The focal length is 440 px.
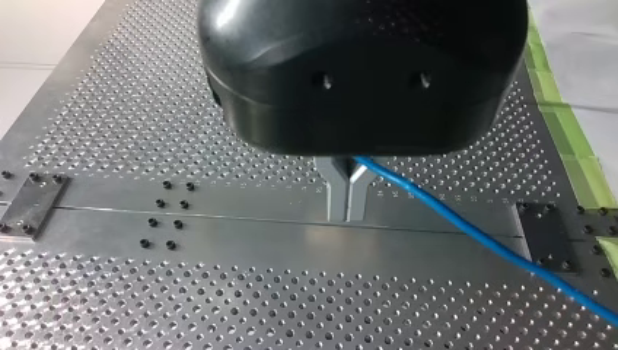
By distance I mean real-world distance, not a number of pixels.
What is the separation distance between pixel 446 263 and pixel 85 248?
416 millimetres

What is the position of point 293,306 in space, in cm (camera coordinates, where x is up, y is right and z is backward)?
(-12.5, -2.2, -47.0)

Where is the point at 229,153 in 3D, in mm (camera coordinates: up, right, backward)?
(49, -118, -617)

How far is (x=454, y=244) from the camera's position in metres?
0.526

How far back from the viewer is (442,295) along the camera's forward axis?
48.3 centimetres

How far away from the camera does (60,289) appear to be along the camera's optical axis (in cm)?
47.9

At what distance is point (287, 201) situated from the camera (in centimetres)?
56.3

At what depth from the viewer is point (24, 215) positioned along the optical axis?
537mm

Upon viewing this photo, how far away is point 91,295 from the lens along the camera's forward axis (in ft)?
1.558

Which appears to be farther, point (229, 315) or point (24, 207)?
point (24, 207)

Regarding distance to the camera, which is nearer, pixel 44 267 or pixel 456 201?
pixel 44 267

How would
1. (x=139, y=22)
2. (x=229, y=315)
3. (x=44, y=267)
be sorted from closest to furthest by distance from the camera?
(x=229, y=315), (x=44, y=267), (x=139, y=22)

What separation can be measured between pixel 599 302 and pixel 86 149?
663 mm

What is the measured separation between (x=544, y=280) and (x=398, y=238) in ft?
0.541

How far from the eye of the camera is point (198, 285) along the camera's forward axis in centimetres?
48.4

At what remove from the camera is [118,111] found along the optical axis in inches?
26.34

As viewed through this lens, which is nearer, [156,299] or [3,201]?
[156,299]

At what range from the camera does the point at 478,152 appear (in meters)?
0.628

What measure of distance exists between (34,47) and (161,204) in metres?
0.466

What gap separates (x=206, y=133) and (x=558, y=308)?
1.629ft

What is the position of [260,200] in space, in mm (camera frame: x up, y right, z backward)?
(-15, -69, -563)

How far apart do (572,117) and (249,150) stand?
1.615ft

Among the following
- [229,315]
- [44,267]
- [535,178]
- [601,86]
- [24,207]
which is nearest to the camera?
[229,315]
